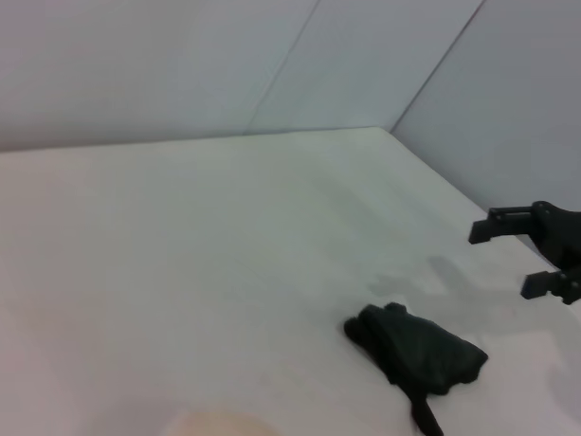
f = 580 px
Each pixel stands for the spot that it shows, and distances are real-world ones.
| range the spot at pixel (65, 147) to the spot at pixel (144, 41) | 4 in. |
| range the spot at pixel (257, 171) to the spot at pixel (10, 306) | 13 in. |
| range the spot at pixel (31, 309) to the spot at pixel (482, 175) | 29 in. |
